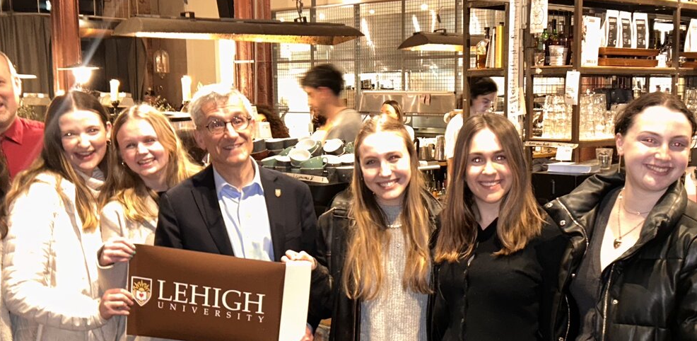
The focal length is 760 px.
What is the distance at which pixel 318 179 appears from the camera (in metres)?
4.45

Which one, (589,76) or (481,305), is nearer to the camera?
(481,305)

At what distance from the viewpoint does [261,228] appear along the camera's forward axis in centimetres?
262

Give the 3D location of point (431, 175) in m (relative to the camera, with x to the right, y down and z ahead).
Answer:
(0.60, 0.04, 5.39)

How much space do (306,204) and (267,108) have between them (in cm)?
577

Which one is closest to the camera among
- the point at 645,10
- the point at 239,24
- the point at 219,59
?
the point at 645,10

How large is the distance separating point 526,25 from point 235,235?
2.97m

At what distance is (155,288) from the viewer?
8.10 ft

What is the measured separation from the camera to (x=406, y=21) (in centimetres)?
1088

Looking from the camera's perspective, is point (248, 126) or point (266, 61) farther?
point (266, 61)

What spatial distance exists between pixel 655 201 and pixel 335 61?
10.5 meters

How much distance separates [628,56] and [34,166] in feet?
12.9

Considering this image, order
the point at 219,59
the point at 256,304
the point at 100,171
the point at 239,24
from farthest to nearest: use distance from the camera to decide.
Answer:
the point at 219,59 → the point at 239,24 → the point at 100,171 → the point at 256,304

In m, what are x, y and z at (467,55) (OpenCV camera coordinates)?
(0.89, -0.86, 5.63)

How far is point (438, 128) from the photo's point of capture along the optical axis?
976cm

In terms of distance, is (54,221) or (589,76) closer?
(54,221)

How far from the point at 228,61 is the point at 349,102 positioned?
3.69 meters

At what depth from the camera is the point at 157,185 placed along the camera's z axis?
2864 mm

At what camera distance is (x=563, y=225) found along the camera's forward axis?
2.17 m

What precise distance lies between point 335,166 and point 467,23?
1.69 meters

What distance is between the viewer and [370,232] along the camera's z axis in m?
2.42

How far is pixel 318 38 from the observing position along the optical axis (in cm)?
759

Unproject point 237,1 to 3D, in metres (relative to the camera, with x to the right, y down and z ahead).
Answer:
(-1.62, -2.50, 11.41)
